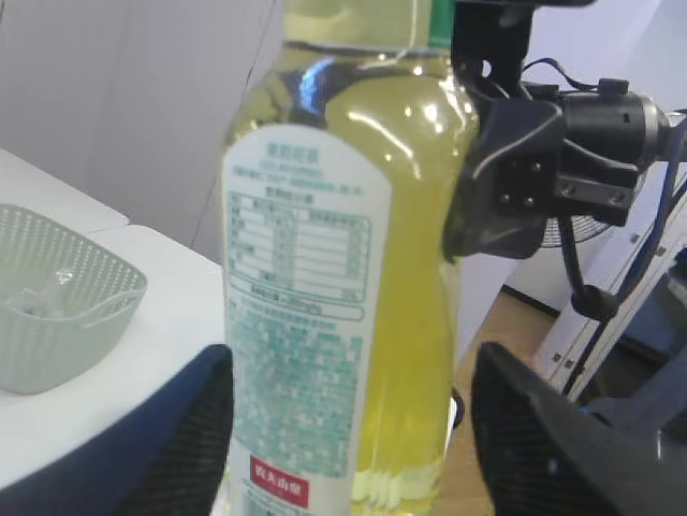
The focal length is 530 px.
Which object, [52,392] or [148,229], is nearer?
[52,392]

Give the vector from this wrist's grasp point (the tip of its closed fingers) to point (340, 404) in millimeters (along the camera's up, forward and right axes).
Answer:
(-15, 31, -3)

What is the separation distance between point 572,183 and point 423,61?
0.341ft

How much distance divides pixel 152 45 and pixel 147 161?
29.4 centimetres

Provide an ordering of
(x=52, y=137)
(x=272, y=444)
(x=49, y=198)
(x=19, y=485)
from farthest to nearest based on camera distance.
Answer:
(x=52, y=137)
(x=49, y=198)
(x=272, y=444)
(x=19, y=485)

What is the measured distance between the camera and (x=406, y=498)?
0.567 ft

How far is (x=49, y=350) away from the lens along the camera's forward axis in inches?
17.88

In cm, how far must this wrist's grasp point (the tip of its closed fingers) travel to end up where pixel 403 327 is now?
3.2

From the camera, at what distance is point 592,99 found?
268 mm

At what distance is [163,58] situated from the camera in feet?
4.356

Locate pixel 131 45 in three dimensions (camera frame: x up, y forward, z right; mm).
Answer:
(488, 1333, -532)

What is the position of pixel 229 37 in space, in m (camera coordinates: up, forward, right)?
(0.494, 1.289, -0.279)

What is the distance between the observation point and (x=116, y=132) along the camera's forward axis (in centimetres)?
140.3

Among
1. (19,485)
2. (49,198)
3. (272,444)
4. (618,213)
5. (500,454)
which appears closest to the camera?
(19,485)

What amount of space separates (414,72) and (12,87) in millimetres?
1195

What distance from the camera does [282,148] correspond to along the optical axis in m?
0.139

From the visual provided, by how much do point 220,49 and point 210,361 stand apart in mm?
1320

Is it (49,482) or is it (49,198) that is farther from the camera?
(49,198)

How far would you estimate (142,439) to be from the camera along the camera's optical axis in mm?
80

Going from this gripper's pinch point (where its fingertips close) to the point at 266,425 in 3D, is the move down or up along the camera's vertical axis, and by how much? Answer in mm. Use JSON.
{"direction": "down", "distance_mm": 23}

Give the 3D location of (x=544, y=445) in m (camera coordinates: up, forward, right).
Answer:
(-0.032, 0.083, 0.031)

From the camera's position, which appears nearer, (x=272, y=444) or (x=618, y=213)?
(x=272, y=444)

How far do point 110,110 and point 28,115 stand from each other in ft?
0.831

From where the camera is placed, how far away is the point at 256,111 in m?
0.146

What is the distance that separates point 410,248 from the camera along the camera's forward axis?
142mm

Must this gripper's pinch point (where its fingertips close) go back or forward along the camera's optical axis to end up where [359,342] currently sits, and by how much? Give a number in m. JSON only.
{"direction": "forward", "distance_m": 0.026}

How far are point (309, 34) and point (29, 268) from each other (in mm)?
582
